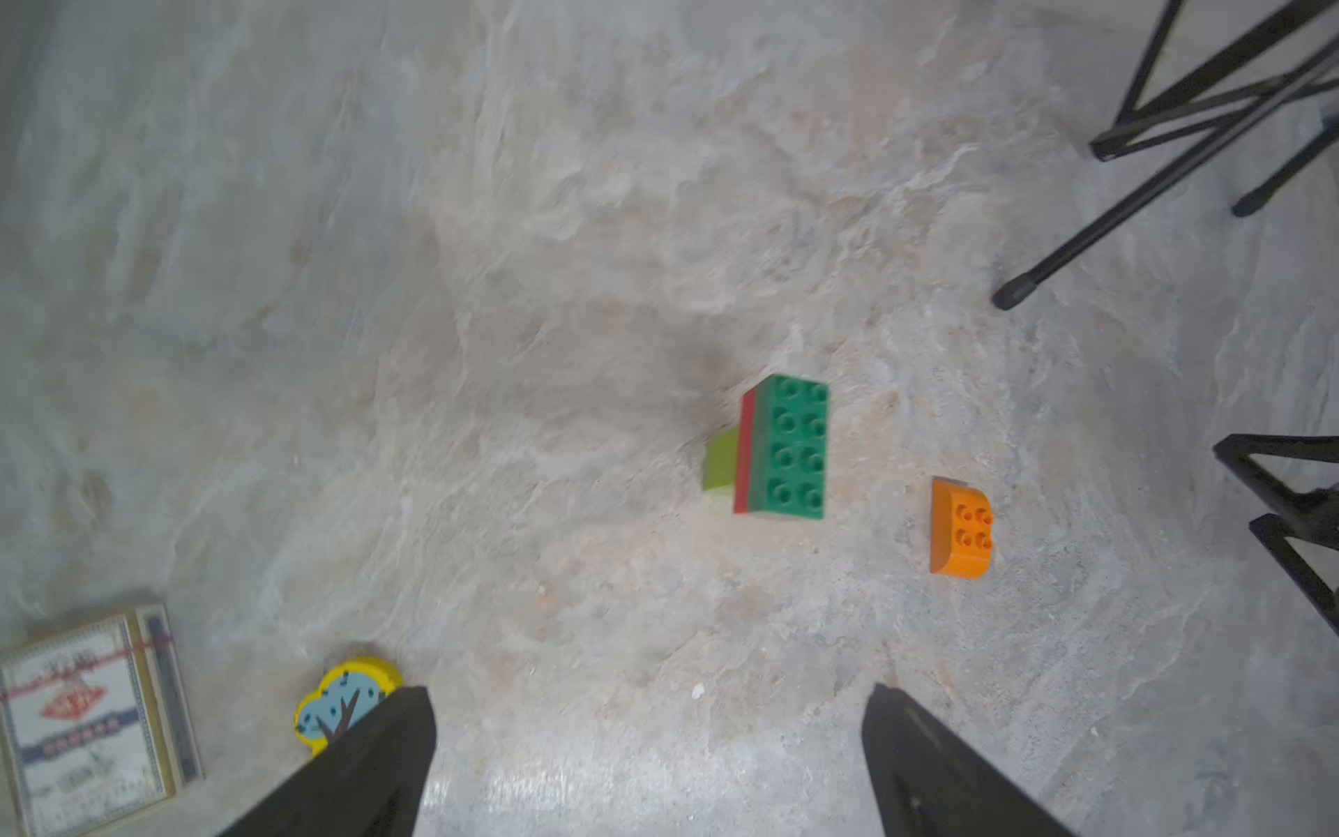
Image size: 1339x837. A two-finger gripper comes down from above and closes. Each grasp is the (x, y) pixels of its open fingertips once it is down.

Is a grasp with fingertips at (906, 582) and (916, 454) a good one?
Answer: No

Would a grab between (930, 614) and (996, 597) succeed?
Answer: No

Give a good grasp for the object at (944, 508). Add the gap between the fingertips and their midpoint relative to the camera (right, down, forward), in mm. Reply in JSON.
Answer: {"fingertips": [[909, 502], [1000, 529]], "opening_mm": 76, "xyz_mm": [215, 50, 329]}

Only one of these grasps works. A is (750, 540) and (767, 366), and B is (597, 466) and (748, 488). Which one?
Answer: A

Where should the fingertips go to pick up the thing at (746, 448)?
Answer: [[766, 365], [781, 541]]

